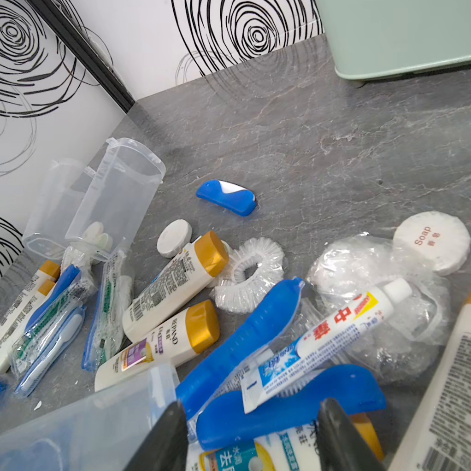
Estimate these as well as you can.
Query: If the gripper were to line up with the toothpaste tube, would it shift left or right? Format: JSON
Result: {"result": "right"}
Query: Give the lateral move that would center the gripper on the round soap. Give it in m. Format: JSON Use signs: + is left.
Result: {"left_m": -0.116}
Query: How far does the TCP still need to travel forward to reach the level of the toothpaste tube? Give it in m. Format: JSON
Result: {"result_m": 0.042}
